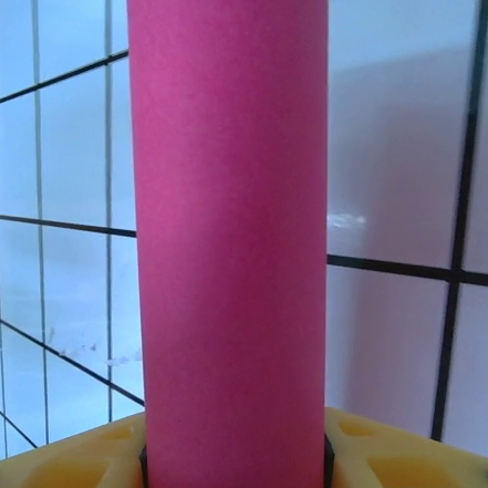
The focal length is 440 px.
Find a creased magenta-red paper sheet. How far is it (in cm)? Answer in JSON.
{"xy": [230, 72], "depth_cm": 4.7}
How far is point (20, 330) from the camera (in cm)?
39.3
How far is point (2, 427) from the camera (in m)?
0.449
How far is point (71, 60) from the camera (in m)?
0.286
